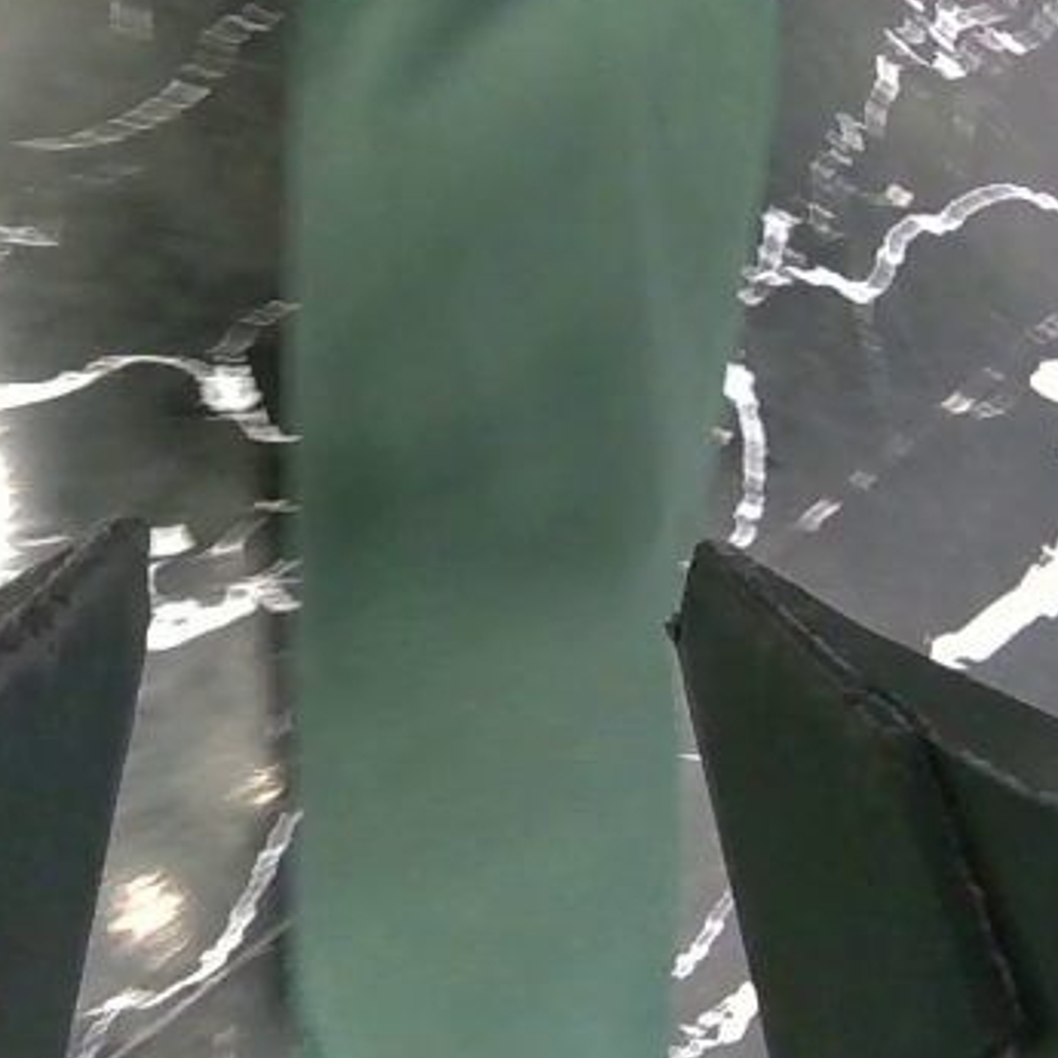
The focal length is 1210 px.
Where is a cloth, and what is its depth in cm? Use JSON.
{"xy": [535, 133], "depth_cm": 17.4}
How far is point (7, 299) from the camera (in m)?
0.169
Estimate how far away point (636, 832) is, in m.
0.204
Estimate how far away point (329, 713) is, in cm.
19.3
